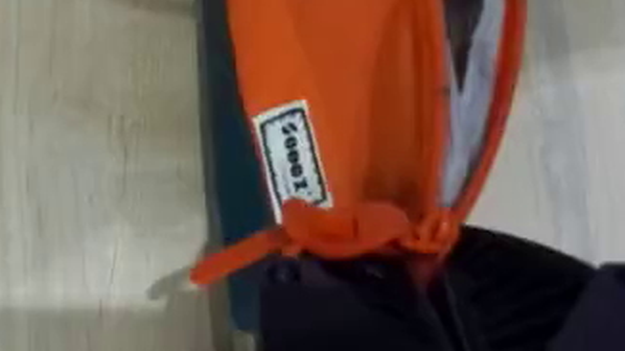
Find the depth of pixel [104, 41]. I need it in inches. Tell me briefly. Pixel [104, 41] appears at a camera distance of 10.5 inches.
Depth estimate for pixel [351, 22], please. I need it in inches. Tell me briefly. In camera coordinates, pixel [351, 22] has a depth of 8.0 inches.
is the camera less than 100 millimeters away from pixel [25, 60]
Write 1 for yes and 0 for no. 0
